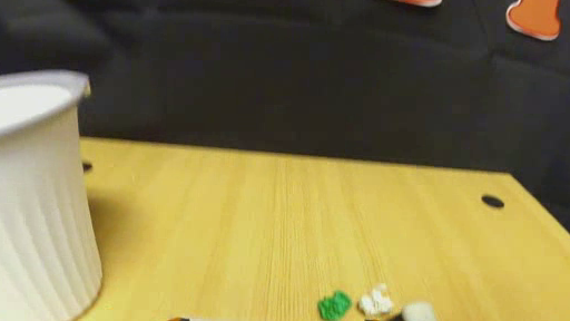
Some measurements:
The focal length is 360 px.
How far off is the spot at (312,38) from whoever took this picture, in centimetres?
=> 53cm
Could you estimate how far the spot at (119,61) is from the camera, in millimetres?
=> 523mm
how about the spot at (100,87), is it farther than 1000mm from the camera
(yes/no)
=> No
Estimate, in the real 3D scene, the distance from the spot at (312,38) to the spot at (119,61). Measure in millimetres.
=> 317mm
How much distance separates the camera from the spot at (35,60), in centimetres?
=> 51cm
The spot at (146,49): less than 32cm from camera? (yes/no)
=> No
